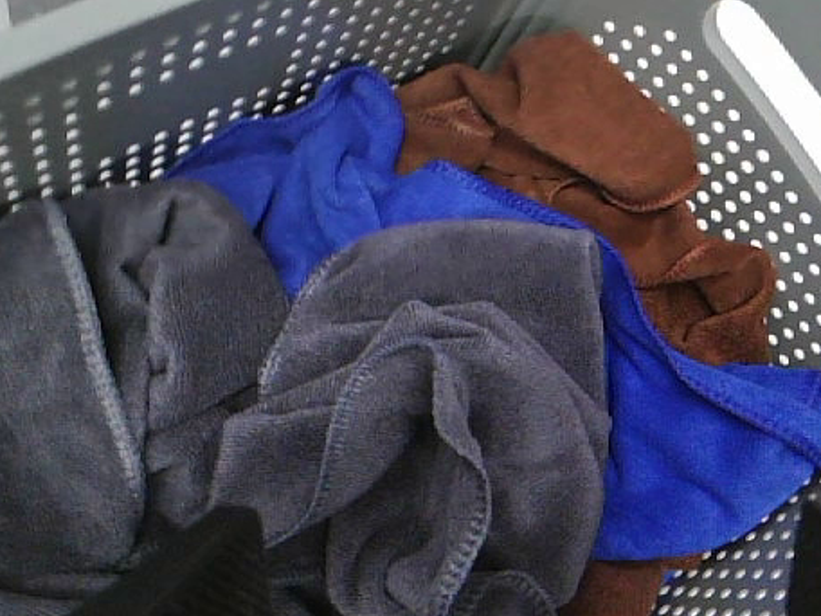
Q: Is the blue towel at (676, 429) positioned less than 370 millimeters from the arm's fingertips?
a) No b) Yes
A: b
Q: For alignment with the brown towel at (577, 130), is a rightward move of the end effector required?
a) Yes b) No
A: a
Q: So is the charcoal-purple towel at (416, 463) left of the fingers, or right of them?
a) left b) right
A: a
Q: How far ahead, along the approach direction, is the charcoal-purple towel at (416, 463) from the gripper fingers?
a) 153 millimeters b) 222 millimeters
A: a
